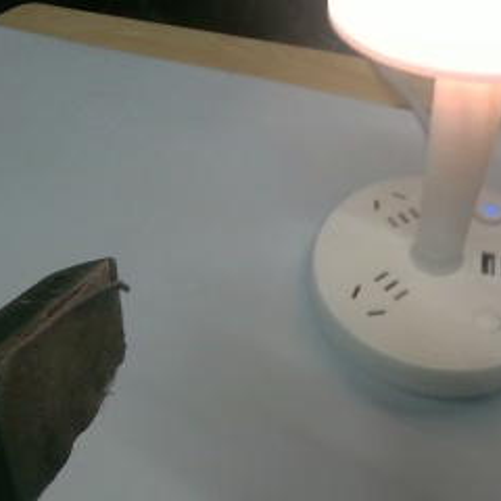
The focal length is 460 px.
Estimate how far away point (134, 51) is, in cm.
46.9
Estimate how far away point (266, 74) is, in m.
0.43
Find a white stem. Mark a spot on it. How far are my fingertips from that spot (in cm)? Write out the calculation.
Where the fingertips would meet: at (331, 276), depth ≈ 11.2 cm
White stem: at (470, 101), depth ≈ 14.2 cm
Ahead = object depth - fingertip depth = 14.2 - 11.2 = 3.0 cm
Right of the fingertips ≈ 4.6 cm
Down from the fingertips ≈ -5.3 cm
Distance = √(ahead² + right² + down²) = √(3.0² + 4.6² + (-5.3)²) = 7.6 cm
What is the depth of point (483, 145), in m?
0.15
